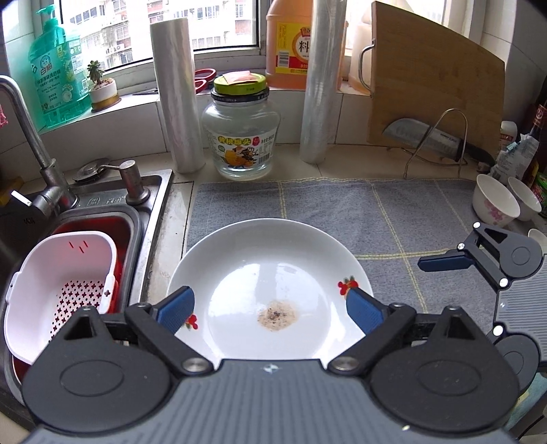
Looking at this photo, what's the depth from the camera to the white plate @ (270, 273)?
About 25.9 cm.
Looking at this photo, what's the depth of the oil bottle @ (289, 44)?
About 33.6 cm.
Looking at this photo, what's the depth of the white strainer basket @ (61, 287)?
About 30.7 cm.
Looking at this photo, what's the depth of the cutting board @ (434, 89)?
About 32.7 cm.
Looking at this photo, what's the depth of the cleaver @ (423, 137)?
About 36.6 cm.
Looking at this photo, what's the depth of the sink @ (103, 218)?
About 34.2 cm.
